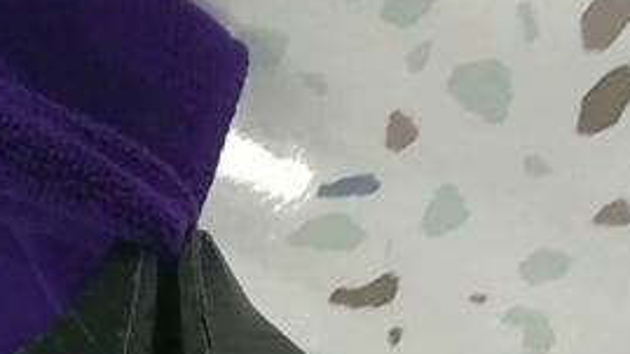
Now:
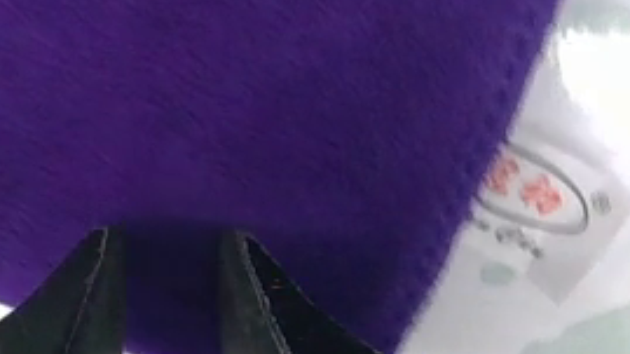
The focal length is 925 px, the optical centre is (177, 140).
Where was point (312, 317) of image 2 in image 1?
on the gripper
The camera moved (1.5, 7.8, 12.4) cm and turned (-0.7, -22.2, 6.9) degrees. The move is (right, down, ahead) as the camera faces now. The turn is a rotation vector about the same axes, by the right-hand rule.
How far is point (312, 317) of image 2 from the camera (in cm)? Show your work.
In image 1: it moves with the camera, so can't triangulate
Estimated depth ~ 10.4 cm
